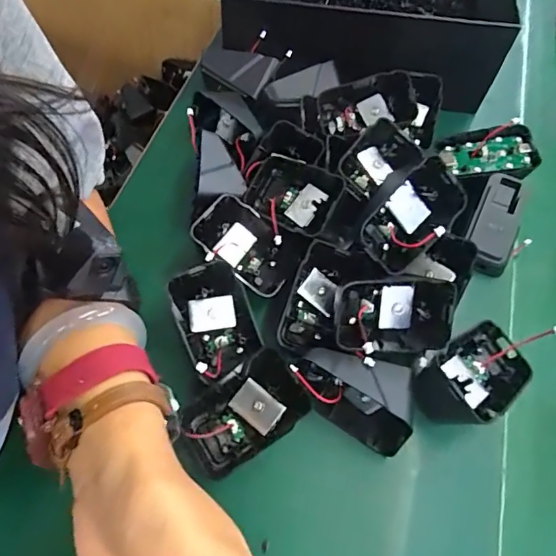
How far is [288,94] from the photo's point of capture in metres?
0.384

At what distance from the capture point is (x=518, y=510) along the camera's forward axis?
1.042ft

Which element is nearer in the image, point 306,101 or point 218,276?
point 218,276

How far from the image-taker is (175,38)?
0.681 meters

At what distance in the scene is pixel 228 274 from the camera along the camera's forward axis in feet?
1.009

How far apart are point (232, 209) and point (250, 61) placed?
144 mm

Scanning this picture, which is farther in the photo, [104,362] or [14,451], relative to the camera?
[14,451]

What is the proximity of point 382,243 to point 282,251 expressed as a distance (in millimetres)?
67

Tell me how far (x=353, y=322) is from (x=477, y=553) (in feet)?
0.521

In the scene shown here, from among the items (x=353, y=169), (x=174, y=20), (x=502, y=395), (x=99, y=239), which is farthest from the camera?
(x=174, y=20)

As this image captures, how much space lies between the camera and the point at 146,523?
183 mm

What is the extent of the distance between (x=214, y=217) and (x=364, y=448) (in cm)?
17.1

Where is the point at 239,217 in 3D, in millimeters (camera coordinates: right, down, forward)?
(-27, -42, 334)

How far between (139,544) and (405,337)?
0.183 meters

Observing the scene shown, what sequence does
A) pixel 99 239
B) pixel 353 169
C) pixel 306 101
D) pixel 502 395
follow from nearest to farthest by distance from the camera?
pixel 99 239 → pixel 502 395 → pixel 353 169 → pixel 306 101

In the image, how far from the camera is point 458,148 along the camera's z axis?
0.385 meters

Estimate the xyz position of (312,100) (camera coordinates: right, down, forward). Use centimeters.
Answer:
(2.7, -14.1, 38.1)

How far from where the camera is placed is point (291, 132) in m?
0.357

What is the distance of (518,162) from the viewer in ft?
1.212

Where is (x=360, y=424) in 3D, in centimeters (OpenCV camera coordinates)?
(4.8, 8.6, 29.9)

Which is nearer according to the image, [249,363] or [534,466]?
[249,363]

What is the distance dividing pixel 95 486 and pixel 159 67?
671 millimetres

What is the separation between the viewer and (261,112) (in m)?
0.394
